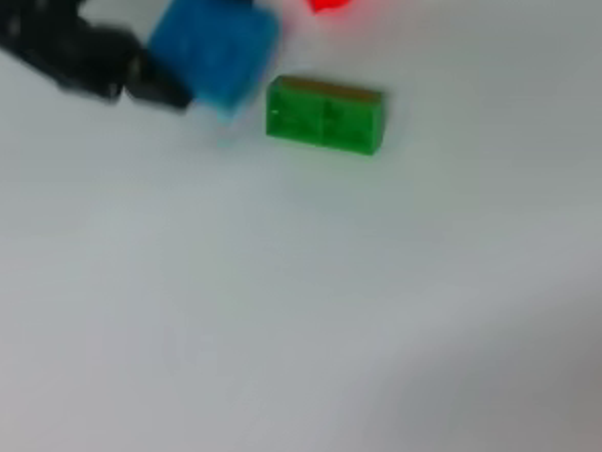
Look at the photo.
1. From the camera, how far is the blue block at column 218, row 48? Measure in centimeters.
34.9 centimeters
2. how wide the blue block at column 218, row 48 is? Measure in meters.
0.033 meters
